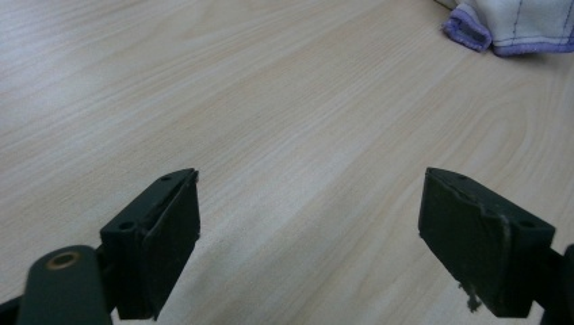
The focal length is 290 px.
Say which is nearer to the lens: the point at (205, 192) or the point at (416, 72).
the point at (205, 192)
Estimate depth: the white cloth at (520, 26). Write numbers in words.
twenty-one centimetres
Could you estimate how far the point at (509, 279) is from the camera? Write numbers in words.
six centimetres
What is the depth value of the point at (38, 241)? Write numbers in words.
eleven centimetres
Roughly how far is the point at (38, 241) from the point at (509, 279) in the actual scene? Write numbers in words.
fifteen centimetres
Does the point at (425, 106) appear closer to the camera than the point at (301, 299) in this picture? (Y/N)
N
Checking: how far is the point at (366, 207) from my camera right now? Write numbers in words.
fourteen centimetres
